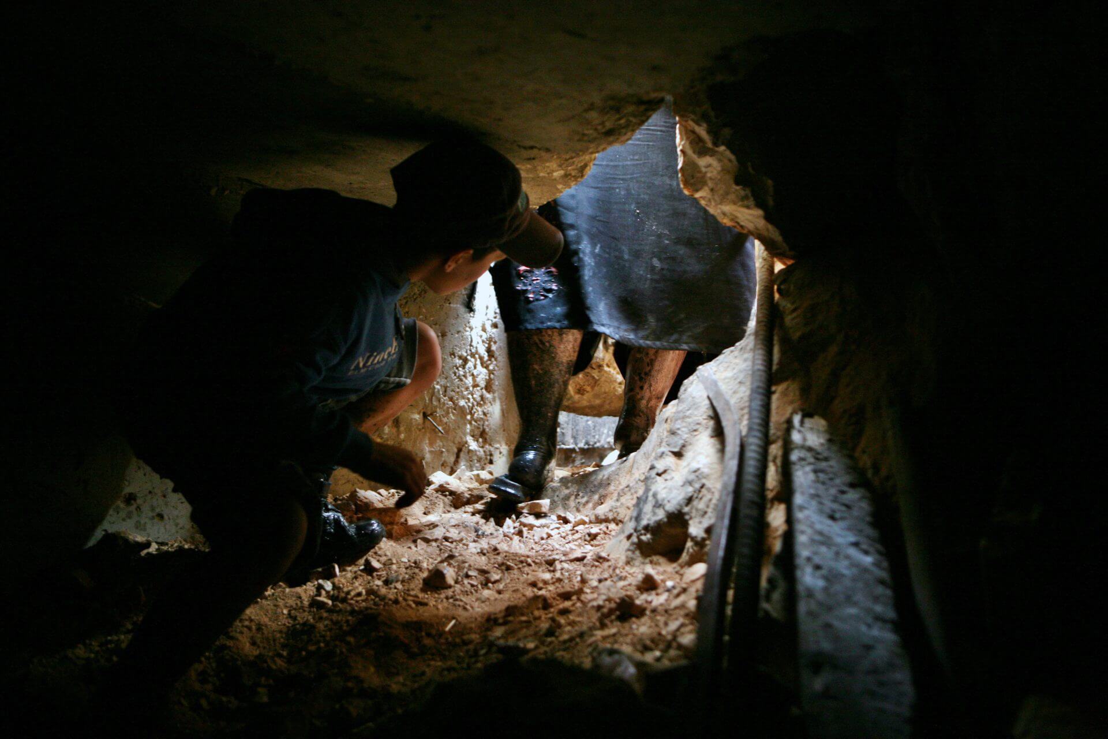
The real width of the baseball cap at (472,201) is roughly sixteen centimetres.
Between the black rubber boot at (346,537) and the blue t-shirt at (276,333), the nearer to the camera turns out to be the blue t-shirt.
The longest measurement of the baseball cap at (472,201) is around twenty-nine centimetres.
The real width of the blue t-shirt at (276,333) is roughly forty-four centimetres.
